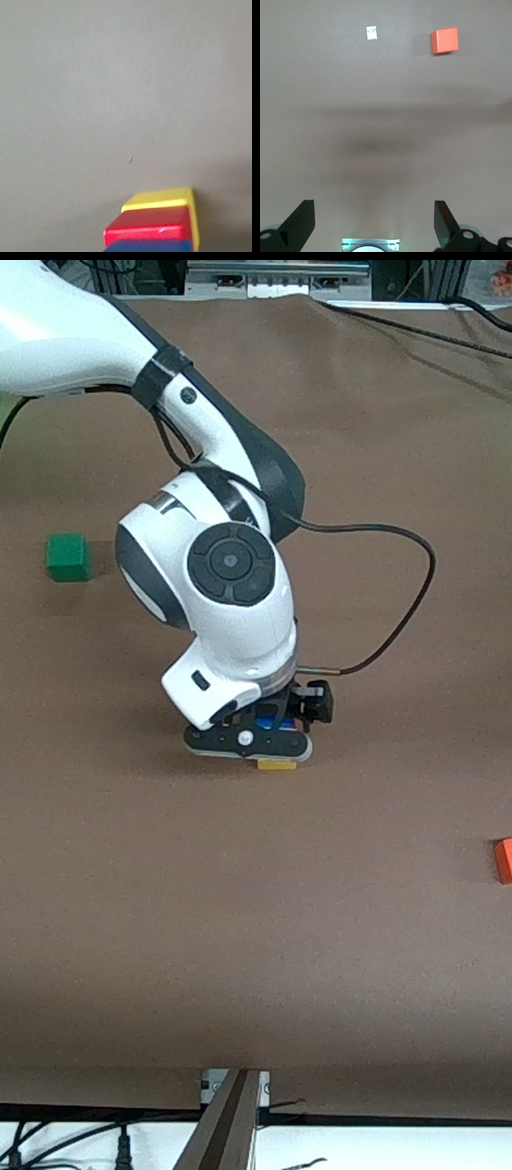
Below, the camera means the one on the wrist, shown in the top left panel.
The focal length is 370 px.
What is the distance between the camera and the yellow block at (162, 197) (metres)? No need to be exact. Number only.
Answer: 0.28
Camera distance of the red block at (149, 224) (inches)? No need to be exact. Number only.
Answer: 9
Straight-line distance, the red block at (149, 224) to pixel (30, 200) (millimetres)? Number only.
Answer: 155
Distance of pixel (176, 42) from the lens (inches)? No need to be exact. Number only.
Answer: 12
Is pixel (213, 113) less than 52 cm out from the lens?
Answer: Yes.
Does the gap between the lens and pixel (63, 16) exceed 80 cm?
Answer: No.
